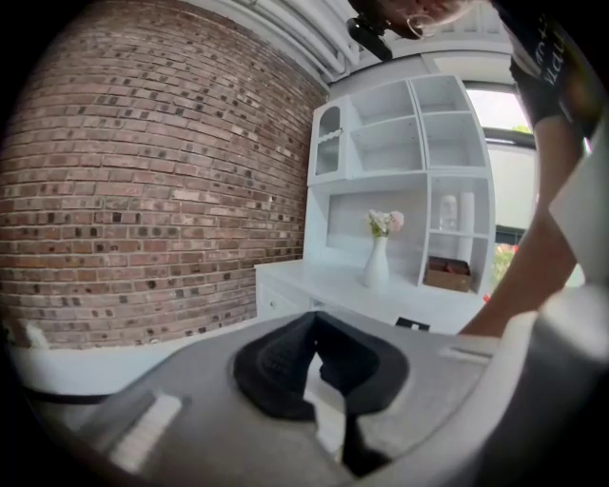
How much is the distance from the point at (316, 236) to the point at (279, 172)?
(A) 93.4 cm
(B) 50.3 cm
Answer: B
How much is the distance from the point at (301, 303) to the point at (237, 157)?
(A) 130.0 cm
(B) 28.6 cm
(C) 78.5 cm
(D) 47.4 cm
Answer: C
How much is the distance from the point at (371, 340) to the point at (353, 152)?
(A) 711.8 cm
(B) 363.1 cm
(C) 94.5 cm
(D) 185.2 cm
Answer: C
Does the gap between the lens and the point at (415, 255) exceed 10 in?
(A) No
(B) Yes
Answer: B
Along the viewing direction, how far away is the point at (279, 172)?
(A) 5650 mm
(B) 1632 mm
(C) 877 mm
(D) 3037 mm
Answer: C
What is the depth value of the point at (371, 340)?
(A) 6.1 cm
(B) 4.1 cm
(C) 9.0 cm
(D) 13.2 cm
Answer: A
